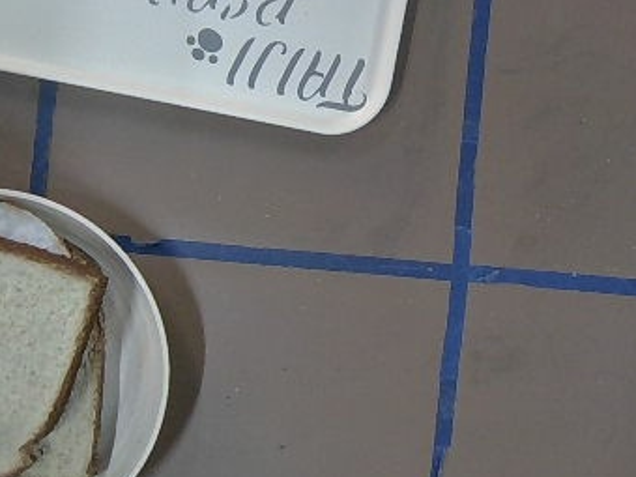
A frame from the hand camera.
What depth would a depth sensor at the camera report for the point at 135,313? About 502 mm
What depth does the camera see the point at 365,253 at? About 503 mm
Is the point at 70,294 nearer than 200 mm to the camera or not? No
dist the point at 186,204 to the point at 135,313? About 67 mm
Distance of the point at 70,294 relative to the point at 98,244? About 38 mm
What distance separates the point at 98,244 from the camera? About 491 mm
